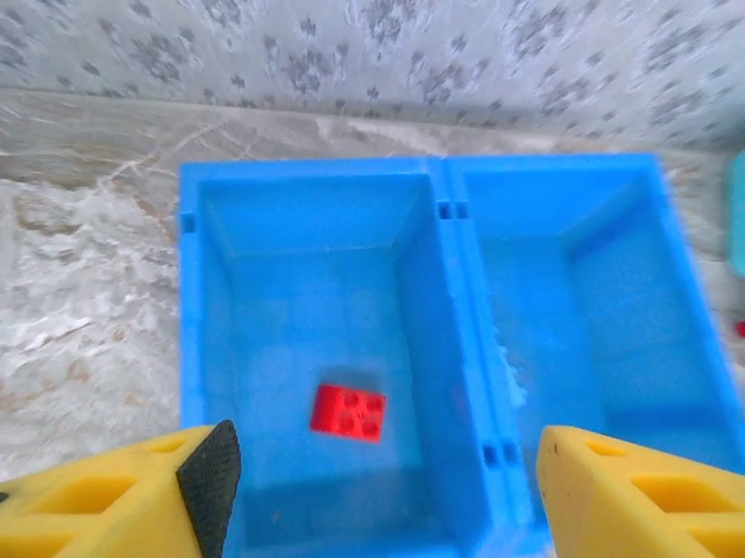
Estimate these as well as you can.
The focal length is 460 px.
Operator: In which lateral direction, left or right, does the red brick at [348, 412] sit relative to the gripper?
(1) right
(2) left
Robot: 2
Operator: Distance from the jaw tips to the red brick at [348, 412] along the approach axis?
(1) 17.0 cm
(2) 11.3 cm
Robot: 1
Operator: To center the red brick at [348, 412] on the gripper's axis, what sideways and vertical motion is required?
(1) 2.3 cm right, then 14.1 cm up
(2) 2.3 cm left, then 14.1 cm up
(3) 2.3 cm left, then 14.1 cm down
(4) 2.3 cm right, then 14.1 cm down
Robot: 3
